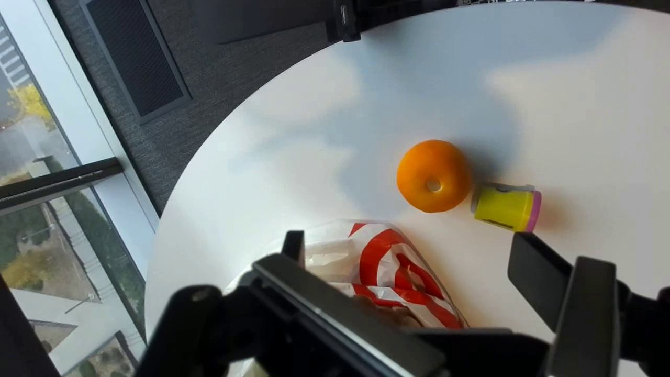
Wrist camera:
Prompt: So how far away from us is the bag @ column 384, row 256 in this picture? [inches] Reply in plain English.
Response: The bag @ column 384, row 256 sits about 16.3 inches away.

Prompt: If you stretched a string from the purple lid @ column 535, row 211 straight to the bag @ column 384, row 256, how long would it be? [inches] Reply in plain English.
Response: approx 6.1 inches

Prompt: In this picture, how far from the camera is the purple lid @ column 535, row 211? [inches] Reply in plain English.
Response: 14.3 inches.

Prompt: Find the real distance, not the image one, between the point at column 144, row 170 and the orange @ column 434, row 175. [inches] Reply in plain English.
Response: I get 61.5 inches.

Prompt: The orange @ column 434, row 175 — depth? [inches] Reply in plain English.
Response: The camera is 15.0 inches from the orange @ column 434, row 175.

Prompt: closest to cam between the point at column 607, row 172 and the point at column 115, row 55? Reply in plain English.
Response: The point at column 607, row 172 is closest.

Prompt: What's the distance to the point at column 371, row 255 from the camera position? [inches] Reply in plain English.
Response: Estimated at 16.7 inches.

